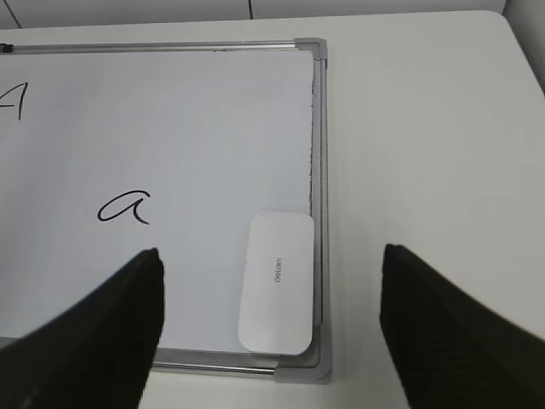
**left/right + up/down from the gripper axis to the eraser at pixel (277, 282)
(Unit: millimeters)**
9mm right; 143mm down

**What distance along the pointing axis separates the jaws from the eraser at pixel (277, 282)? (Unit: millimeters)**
186mm

